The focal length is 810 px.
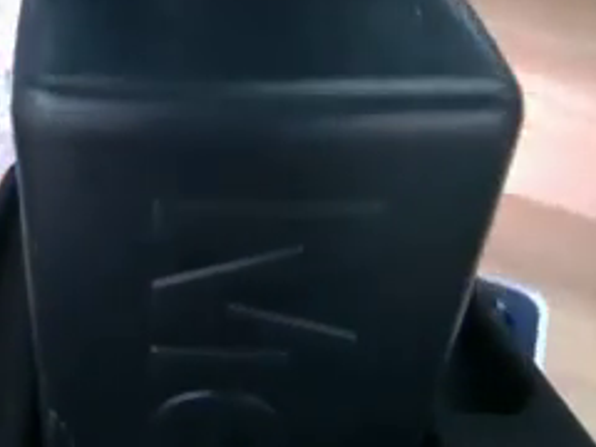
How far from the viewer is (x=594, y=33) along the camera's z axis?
0.554 metres

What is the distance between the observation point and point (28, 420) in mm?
78

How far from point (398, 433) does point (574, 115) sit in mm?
537

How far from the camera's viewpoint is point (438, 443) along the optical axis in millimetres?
84

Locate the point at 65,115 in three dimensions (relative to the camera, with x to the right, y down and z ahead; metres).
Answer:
(-0.016, -0.007, 0.054)

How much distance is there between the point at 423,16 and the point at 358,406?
0.033m

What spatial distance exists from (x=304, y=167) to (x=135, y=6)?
0.060ft

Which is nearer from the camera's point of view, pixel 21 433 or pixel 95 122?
pixel 95 122

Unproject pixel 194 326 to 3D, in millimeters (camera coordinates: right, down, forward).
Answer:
(-8, 8, 67)

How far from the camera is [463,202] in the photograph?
0.064m

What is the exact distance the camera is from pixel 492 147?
62 mm

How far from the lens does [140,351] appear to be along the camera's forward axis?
0.068 m

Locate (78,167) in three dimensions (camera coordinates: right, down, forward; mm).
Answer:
(-15, -4, 56)

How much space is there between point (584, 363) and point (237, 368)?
0.393 metres

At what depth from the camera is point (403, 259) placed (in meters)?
0.066

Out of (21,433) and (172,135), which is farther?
(21,433)

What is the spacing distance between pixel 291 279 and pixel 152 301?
0.011 metres

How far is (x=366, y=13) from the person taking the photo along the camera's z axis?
2.59 inches

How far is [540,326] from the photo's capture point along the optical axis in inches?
12.66
